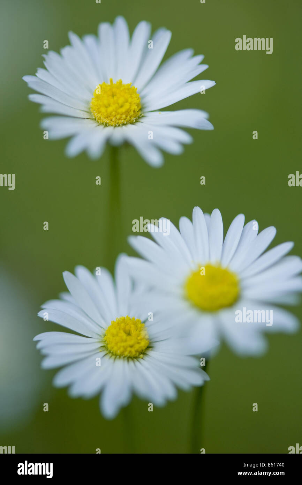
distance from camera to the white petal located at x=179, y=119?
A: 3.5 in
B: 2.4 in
A
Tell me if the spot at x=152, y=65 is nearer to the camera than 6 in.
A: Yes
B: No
A
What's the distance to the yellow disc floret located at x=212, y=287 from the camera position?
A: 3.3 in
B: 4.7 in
A
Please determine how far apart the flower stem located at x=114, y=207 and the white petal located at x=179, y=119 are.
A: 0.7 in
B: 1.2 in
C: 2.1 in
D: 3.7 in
A
